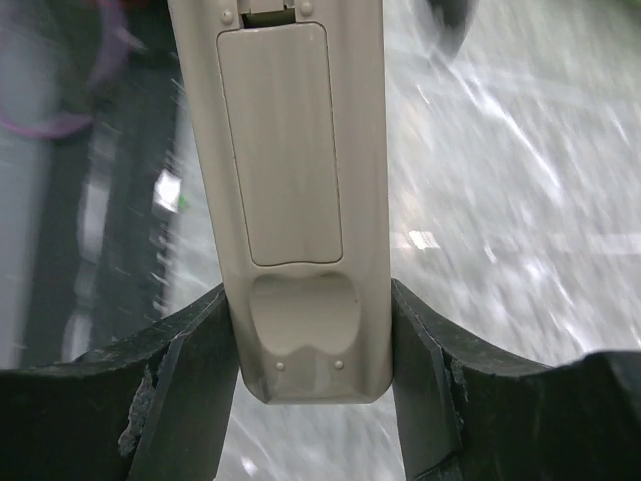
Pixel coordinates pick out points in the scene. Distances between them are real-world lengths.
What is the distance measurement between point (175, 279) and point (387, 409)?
0.634ft

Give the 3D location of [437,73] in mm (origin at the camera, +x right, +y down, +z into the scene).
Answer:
(93, -139, 332)

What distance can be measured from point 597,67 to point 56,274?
47.8 centimetres

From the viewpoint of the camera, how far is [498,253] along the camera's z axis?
0.306 metres

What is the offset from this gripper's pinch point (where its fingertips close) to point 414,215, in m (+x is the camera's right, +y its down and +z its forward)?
(0.074, -0.036, 0.165)

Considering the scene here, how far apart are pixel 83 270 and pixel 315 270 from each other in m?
0.285

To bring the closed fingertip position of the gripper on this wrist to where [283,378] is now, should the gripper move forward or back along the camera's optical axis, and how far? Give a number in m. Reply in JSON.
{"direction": "back", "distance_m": 0.028}

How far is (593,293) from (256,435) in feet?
0.911

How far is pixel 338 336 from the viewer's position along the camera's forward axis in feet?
0.380

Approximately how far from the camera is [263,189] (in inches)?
4.07

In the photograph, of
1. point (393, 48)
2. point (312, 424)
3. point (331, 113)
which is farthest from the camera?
point (393, 48)

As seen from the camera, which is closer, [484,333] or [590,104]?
[484,333]

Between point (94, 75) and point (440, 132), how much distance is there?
0.302 metres

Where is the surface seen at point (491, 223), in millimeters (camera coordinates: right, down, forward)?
(129, -11, 310)

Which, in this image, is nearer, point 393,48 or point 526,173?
point 526,173

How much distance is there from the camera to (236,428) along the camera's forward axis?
29.6 cm

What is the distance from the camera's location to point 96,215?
32.4cm

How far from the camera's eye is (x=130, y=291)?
1.034 ft

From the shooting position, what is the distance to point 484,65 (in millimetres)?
331

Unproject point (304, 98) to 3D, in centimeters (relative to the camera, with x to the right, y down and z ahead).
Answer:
(-0.6, -3.4, 9.6)

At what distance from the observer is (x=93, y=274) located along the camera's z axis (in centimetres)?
31.7

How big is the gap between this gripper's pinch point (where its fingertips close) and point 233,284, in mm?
43

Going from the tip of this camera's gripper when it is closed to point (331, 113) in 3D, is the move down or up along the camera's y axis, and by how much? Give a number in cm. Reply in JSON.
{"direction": "up", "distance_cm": 4.9}

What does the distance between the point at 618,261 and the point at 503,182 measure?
105mm

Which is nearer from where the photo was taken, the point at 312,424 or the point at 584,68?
the point at 312,424

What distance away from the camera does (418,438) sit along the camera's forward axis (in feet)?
0.256

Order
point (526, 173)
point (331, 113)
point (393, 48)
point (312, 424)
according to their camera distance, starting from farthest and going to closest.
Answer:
point (393, 48)
point (526, 173)
point (312, 424)
point (331, 113)
